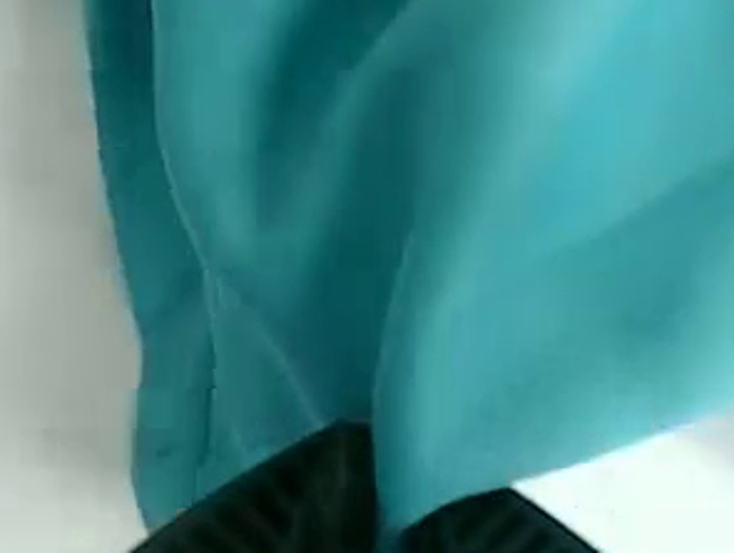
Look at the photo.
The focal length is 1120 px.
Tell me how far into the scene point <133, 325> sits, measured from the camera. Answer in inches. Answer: 8.2 inches
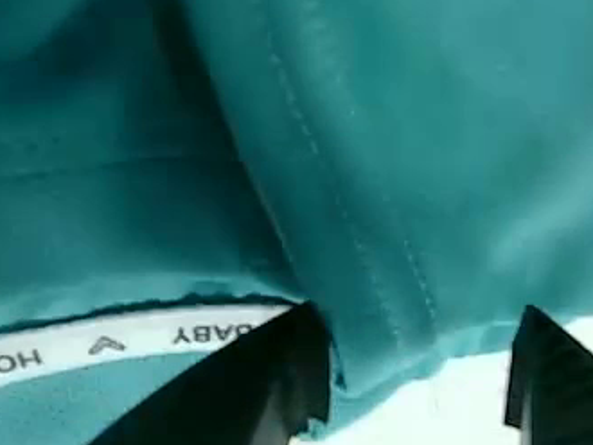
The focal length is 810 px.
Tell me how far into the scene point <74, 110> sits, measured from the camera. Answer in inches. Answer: 4.8 inches
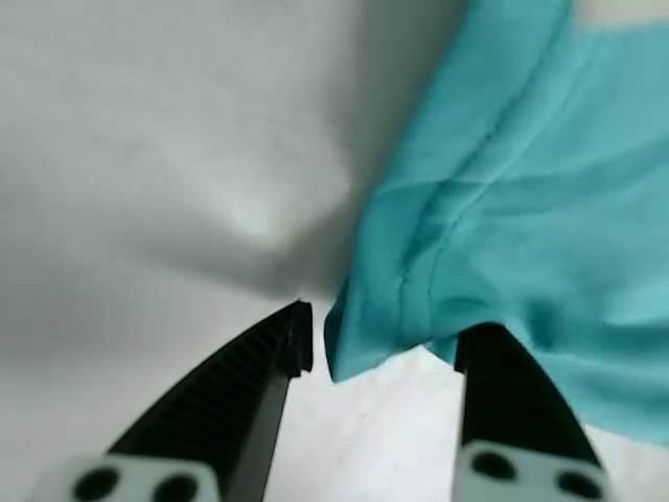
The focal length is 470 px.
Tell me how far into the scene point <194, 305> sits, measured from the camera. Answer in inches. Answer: 4.9 inches
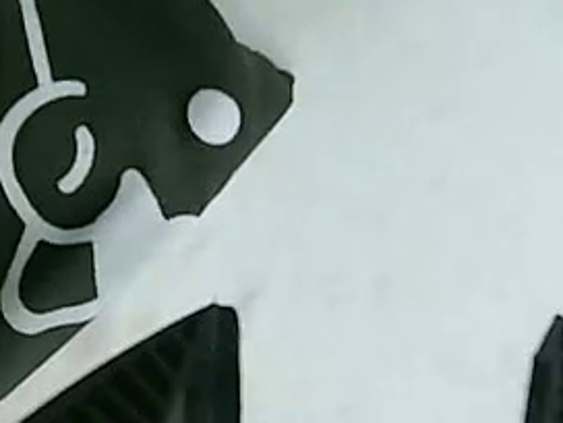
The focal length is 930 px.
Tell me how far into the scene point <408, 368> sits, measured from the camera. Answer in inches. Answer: 7.9 inches
